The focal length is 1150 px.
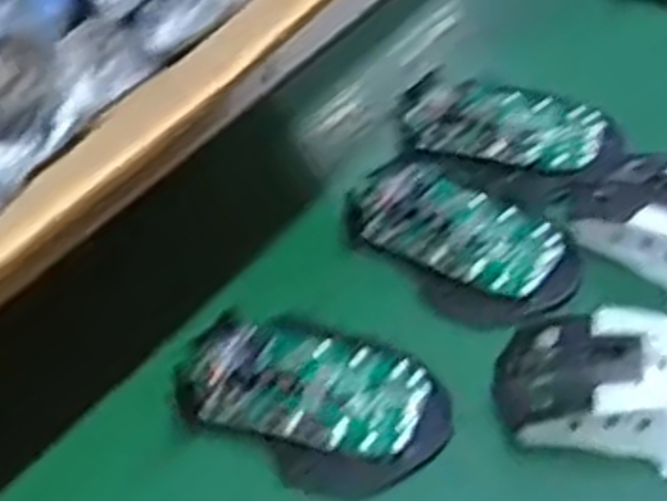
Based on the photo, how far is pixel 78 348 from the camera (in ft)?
2.65

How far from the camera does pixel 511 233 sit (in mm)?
544

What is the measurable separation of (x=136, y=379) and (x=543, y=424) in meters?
0.21

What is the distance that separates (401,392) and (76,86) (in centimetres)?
19.5

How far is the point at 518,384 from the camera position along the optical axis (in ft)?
1.60

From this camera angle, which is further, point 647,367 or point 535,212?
point 535,212

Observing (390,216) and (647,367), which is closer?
(647,367)

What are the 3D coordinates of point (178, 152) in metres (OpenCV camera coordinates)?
(-0.082, -0.053, 0.636)

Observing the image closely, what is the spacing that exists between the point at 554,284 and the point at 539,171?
7.3 cm

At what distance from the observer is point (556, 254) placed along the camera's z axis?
53.1cm

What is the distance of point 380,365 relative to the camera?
0.51 m

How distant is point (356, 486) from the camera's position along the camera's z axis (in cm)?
48.8

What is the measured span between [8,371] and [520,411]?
1.371 ft

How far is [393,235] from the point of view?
0.55 metres

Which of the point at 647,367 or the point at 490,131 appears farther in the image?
the point at 490,131

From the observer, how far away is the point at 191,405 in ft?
1.66

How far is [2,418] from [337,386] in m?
0.36

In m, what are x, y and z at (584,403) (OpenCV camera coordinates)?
(0.102, 0.062, 0.461)

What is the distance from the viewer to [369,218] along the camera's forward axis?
55.8 centimetres

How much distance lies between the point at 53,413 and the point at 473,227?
37.0cm

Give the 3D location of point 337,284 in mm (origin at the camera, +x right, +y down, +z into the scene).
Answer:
(3, 16, 554)
